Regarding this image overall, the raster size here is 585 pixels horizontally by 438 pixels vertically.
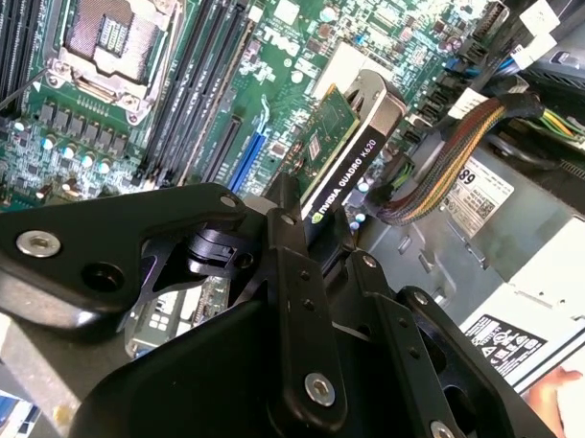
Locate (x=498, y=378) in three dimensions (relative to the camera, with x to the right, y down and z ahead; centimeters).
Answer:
(5.1, 3.9, 9.3)

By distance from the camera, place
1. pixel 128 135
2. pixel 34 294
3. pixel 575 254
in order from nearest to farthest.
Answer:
1. pixel 34 294
2. pixel 575 254
3. pixel 128 135

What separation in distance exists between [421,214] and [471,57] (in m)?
0.123

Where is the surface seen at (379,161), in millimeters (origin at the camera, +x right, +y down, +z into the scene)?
(71, -47, 309)

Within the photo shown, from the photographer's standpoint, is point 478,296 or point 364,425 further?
point 478,296

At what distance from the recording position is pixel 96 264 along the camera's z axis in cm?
6.7

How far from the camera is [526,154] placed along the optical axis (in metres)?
0.227

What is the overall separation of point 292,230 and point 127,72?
0.214 meters

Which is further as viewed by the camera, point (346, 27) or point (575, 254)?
point (346, 27)

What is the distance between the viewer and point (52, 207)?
73 mm

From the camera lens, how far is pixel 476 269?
8.36 inches

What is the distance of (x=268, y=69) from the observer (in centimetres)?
26.8

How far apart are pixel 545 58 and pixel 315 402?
0.257 m

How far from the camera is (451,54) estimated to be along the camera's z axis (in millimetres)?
272

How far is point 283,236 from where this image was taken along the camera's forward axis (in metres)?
0.108

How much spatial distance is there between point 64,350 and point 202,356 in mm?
22

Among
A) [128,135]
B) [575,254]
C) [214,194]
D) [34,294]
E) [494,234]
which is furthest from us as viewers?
[128,135]

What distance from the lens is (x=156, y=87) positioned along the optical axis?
267mm

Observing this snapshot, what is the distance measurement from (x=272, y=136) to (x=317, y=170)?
16.8 centimetres

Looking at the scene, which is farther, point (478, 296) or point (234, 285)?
point (478, 296)

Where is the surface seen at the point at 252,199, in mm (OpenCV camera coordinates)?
(-14, -7, 129)

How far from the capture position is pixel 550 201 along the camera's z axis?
0.627 feet

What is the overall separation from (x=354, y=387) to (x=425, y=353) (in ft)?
0.067
